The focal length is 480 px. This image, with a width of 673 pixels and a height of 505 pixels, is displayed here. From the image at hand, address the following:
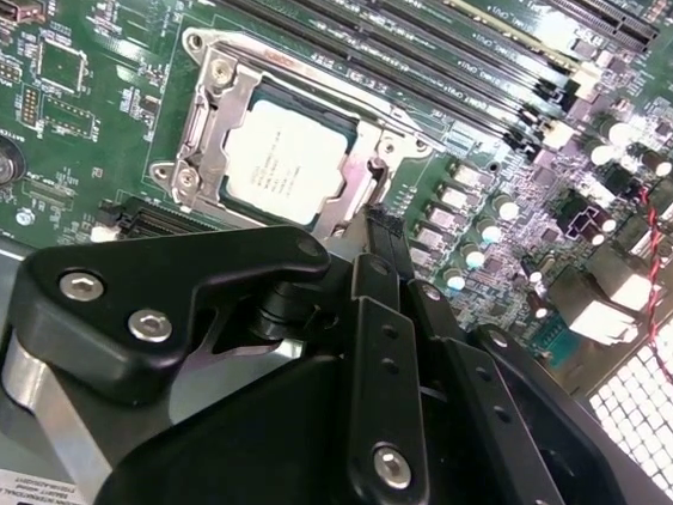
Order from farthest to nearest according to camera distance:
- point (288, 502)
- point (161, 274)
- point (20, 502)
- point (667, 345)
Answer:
point (667, 345) → point (20, 502) → point (161, 274) → point (288, 502)

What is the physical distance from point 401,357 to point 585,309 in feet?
0.471

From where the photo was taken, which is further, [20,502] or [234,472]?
[20,502]

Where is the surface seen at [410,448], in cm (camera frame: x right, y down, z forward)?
(1.1, 2.9, 6.8)

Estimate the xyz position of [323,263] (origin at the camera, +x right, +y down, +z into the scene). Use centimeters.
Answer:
(-0.3, 0.3, 11.3)

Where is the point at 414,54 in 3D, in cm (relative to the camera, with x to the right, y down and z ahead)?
(2.8, -7.2, 17.3)

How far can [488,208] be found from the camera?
0.673ft

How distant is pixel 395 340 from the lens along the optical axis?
0.092 m

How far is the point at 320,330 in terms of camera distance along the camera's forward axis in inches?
4.42

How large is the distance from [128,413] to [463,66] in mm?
159

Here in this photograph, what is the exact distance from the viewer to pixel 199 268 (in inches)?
3.56

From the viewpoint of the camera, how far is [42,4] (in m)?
0.170

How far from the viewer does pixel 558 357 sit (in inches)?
9.23

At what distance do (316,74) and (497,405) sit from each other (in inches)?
5.37

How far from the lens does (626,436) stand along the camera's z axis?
186 millimetres

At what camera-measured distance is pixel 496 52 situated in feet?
0.562

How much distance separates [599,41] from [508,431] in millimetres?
153

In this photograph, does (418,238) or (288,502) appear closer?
(288,502)

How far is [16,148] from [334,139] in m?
0.134

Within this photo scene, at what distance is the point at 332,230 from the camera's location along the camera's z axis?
0.673 feet

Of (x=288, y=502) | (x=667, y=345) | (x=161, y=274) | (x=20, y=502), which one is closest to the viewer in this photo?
(x=288, y=502)

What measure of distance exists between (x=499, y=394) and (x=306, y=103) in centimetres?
13.1
